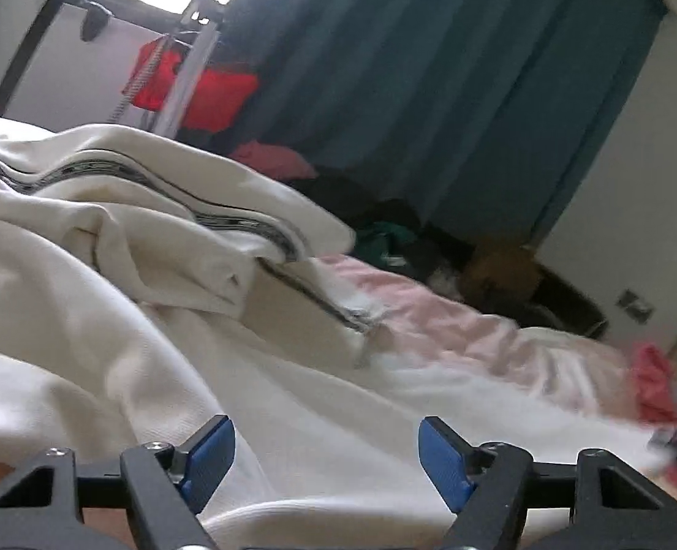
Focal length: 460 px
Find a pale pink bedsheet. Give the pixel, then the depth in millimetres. x=454, y=317, 685 mm
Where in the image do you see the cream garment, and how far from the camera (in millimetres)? x=79, y=330, 237 mm
